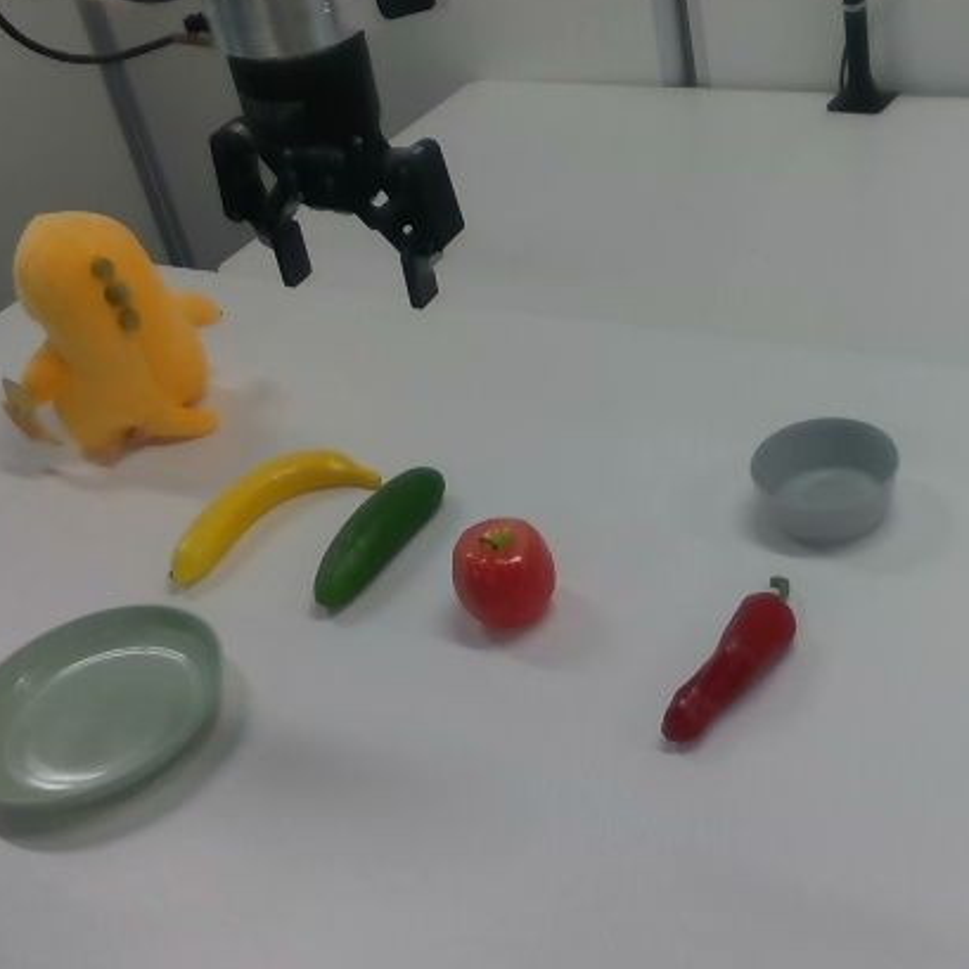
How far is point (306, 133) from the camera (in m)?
0.783
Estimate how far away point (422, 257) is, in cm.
84.0
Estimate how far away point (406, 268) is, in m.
0.846
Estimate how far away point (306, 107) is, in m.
0.775
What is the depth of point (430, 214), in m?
0.812
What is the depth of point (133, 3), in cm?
66.2
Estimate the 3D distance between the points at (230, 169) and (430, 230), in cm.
13.4
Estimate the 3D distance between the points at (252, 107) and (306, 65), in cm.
4.0
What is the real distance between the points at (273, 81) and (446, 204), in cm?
11.9
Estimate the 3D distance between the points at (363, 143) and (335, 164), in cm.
2.6
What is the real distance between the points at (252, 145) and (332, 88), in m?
0.095
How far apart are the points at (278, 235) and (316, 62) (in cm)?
14.1
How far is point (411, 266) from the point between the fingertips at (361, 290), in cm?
5.9
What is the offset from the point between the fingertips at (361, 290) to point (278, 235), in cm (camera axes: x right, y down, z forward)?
-4.9, -3.2, -1.0
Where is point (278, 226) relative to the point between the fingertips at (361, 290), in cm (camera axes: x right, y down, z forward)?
-4.6, -3.7, -1.9
